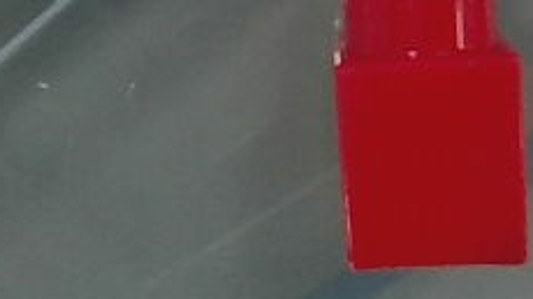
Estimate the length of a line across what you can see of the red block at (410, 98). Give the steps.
True span ≈ 3.0 cm
Endpoints: (337, 103), (520, 93)
Span in the image = √((520 - 337)² + (103 - 93)²) = 183 px
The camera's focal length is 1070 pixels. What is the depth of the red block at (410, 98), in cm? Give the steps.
Depth = focal length × true span / span in the image = 1070 × 3.0 / 183 = 17.5 cm
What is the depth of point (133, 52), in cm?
21.7
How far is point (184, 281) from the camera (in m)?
0.227
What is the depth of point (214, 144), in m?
0.220
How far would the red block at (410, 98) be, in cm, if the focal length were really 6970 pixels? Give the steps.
Depth = focal length × true span / span in the image = 6970 × 3.0 / 183 = 114.3 cm
